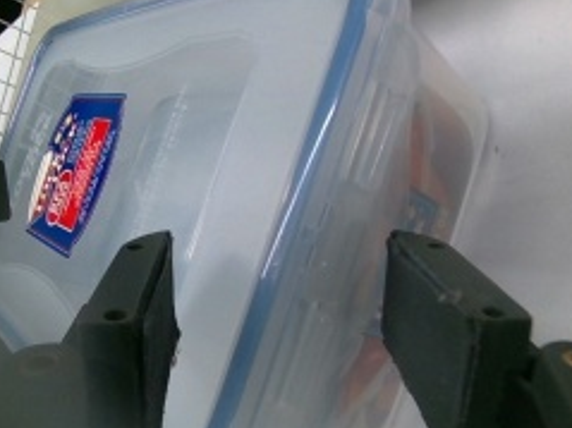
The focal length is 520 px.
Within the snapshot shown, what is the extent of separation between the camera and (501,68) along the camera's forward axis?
0.150m

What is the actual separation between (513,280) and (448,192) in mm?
28

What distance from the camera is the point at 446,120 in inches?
5.79

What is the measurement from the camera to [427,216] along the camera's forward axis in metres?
0.142

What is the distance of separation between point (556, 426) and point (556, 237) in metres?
0.072

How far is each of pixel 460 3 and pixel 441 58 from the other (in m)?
0.022

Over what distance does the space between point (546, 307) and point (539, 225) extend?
2.0cm

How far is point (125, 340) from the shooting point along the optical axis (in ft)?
0.215

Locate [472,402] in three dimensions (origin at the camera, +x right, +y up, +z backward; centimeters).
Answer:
(2.6, -2.7, -7.5)

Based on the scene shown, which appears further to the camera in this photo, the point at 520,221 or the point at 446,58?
the point at 446,58

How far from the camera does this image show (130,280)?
7.6 cm

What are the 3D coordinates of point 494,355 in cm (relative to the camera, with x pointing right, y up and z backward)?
(2.8, -2.0, -7.4)

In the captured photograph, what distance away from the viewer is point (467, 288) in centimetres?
8.0

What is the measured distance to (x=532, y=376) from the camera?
0.240 feet

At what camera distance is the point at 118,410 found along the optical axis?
0.217 ft

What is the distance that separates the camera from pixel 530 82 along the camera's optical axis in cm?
14.3

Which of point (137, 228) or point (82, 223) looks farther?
point (82, 223)

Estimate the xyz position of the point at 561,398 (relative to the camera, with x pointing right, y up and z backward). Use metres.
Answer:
(0.033, -0.023, -0.066)

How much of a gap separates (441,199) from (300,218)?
5.9 centimetres
